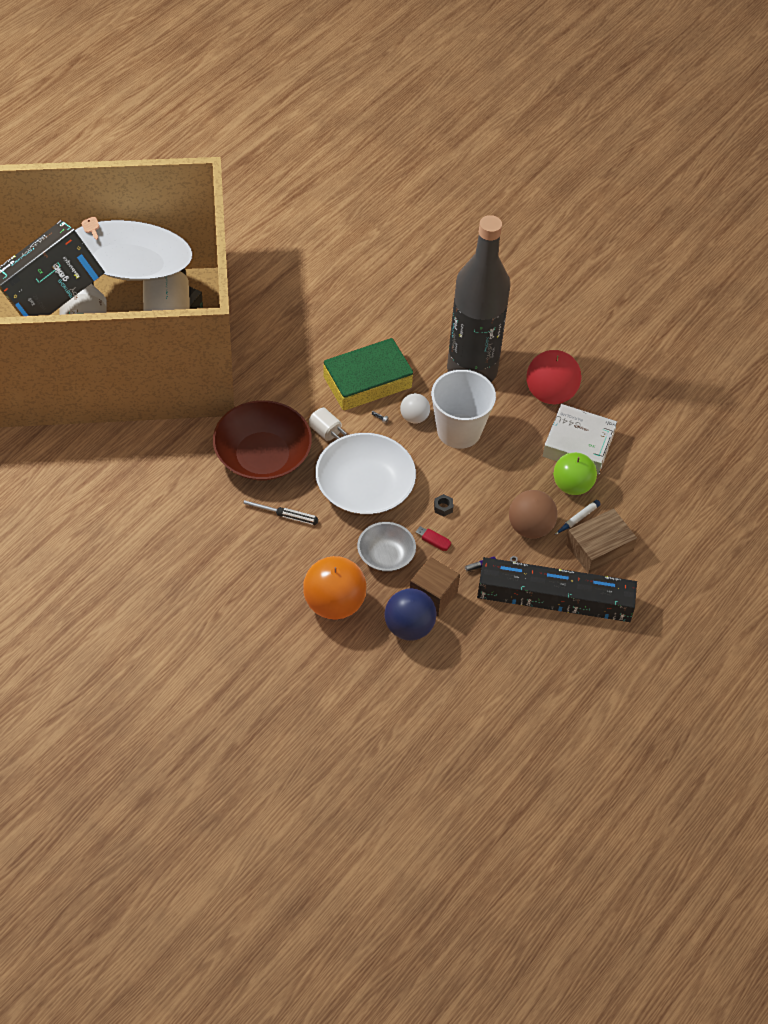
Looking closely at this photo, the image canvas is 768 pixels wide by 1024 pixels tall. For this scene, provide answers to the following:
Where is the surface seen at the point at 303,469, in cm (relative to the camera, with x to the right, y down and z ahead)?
(-11.4, -6.0, 238.5)

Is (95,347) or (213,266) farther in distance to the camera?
(213,266)

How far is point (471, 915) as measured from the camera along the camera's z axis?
6.617 feet

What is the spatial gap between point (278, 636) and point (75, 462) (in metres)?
0.405

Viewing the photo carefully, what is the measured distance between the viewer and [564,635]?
2.245 meters

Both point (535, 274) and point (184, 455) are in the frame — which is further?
point (535, 274)

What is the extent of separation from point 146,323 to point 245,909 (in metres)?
0.780

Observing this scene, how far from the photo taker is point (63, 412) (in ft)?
7.848

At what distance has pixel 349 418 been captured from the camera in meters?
2.440

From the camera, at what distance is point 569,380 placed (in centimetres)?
241.8

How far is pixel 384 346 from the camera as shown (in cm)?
247.3

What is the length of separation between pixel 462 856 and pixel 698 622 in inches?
18.57

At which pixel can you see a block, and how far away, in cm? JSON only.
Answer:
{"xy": [601, 540], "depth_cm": 229.3}

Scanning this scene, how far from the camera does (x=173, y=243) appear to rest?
245.6 centimetres

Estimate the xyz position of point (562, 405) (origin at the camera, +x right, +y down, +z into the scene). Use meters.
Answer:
(0.257, -0.153, 2.432)

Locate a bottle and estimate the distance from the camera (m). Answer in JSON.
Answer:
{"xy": [480, 306], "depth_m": 2.337}

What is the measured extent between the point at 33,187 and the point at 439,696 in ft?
3.085

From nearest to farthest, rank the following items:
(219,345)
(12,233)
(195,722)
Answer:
1. (195,722)
2. (219,345)
3. (12,233)

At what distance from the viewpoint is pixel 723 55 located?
9.607 ft
